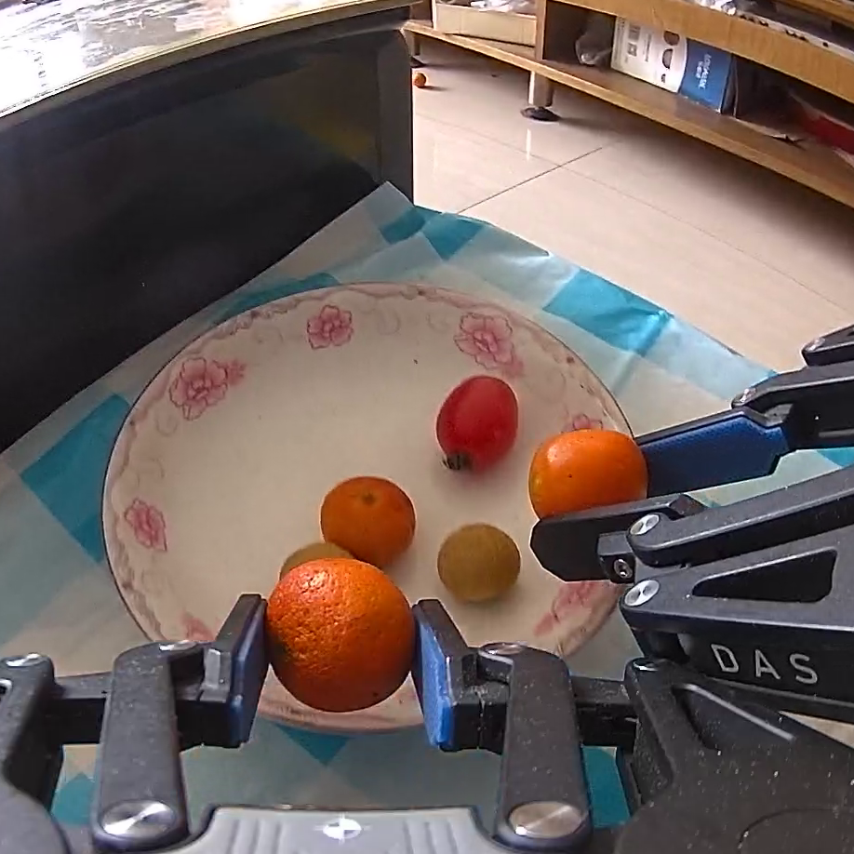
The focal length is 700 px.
**State whether the white flowered plate @ x=321, y=388 lies to the right or left of the dark red tomato @ x=481, y=413 as seen in the image.**
Left.

**Is the dark red tomato @ x=481, y=413 narrower than 4 centimeters or not?**
Yep.

